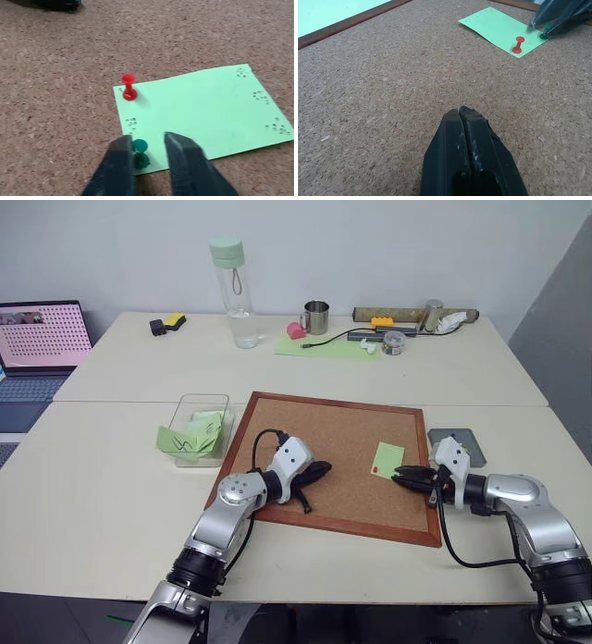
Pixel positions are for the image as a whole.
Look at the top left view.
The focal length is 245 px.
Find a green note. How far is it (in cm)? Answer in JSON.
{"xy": [210, 117], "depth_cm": 11.9}
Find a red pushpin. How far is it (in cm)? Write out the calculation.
Location: (129, 86)
Endpoints: (128, 73), (131, 100)
Span in the image = √((131 − 128)² + (100 − 73)²) = 27 px
Real span ≈ 1.4 cm
Distance from the camera = focal length × real span ÷ span in the image = 245 × 1.4 ÷ 27 = 12.7 cm
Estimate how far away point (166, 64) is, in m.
0.14
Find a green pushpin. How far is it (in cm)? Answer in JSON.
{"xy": [140, 154], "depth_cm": 10.2}
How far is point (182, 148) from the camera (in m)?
0.08
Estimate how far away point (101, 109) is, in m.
0.12
